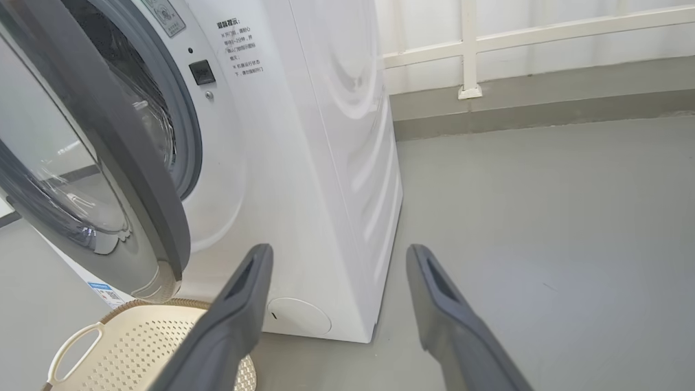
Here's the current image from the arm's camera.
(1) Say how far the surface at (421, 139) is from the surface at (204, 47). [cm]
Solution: Measured in 3D, the distance from the surface at (421, 139) to the surface at (204, 47) is 77.9 cm.
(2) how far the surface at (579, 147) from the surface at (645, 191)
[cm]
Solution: Measured point to point, the surface at (579, 147) and the surface at (645, 191) are 19.8 cm apart.
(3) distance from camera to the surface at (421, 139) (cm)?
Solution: The distance between the lens and the surface at (421, 139) is 99.3 cm.
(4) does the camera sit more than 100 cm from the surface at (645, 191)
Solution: No
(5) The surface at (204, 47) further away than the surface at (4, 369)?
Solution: No
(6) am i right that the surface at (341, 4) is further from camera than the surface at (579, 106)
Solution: No
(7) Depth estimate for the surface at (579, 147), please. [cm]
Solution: The surface at (579, 147) lies at roughly 79.8 cm from the camera.
